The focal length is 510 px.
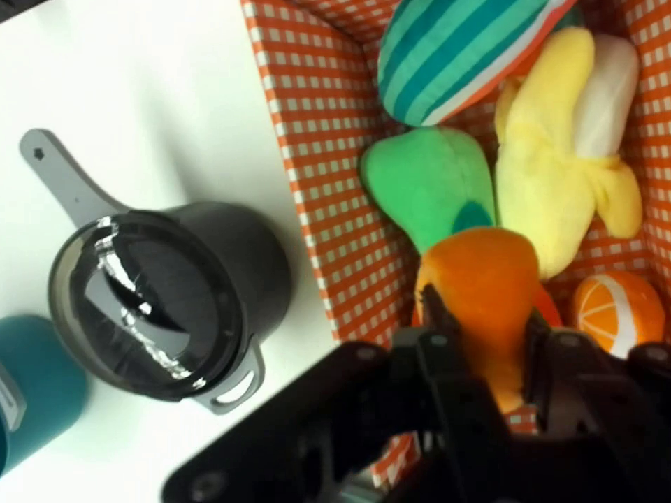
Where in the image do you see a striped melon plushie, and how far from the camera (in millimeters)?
(459, 53), 193 millimeters

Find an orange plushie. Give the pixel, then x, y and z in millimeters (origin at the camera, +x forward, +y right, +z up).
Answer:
(476, 260), at (153, 43, -3)

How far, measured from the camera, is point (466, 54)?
7.59 inches

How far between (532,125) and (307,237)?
11.4 centimetres

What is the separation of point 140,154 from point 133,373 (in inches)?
6.25

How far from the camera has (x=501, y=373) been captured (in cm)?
13.8

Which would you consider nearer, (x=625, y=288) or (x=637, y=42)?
(x=637, y=42)

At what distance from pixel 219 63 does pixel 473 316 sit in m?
0.272

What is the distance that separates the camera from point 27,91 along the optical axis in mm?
399

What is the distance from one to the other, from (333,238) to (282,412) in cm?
15.5

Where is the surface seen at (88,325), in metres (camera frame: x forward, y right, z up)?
(0.306, -0.141, -0.043)

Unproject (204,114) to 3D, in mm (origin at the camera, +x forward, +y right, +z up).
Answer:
(356, -88, 93)

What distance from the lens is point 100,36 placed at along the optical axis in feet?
1.208

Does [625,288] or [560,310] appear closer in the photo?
[625,288]

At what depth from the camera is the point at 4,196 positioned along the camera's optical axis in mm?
430

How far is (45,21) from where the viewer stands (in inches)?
14.95

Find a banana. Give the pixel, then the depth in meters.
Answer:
[544, 168], 0.231 meters

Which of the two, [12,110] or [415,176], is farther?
[12,110]

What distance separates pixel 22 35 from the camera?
1.275ft

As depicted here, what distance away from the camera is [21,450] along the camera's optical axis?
0.394m
